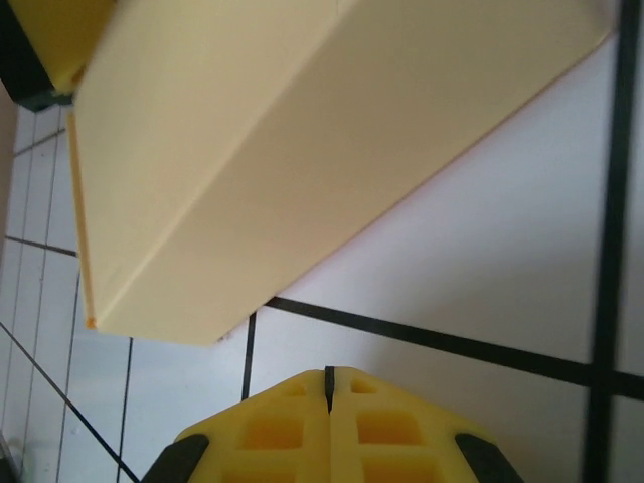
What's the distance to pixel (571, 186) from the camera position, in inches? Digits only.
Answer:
3.0
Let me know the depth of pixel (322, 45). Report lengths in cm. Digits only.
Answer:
6.4
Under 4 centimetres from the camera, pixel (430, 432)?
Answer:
no
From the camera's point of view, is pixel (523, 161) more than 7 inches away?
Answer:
no
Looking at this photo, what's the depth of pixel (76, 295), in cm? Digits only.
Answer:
27.5
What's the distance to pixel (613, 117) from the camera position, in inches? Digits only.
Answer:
2.8
